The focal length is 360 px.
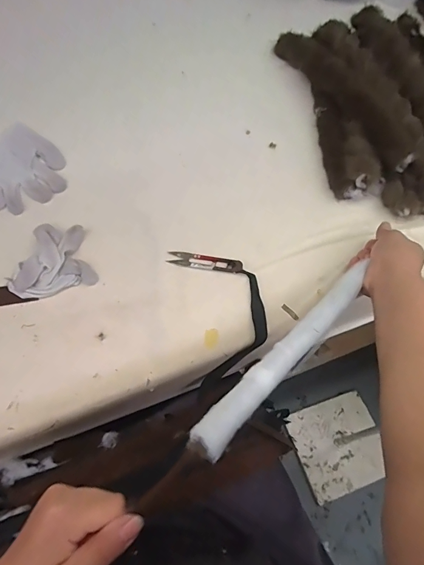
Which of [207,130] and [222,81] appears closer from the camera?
[207,130]

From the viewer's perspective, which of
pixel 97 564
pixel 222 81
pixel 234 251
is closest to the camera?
pixel 97 564

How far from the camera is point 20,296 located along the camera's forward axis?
0.46 m

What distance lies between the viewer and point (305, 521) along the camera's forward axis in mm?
466

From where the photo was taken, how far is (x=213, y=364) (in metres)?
0.44

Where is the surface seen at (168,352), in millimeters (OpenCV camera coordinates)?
(-51, 82, 427)

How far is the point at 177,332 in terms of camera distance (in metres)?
0.44

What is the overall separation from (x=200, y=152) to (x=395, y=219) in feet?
1.04

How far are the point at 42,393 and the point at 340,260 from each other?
1.340ft

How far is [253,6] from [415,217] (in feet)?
2.14

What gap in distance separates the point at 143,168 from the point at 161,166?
2.9 cm

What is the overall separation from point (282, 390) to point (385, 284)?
86.7 centimetres

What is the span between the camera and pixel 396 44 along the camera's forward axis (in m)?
0.60

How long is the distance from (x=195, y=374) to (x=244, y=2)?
0.87 meters

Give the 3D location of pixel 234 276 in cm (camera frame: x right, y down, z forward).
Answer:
(2.9, -0.8, 47.7)

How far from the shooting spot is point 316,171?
58.5 cm

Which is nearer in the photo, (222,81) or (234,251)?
(234,251)

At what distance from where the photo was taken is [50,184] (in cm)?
56.5

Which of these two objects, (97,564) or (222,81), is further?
(222,81)

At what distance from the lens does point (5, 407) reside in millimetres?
398

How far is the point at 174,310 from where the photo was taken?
1.495 ft

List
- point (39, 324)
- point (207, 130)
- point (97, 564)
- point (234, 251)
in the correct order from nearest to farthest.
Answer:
point (97, 564)
point (39, 324)
point (234, 251)
point (207, 130)

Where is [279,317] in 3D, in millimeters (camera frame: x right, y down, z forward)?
(84, 44, 452)
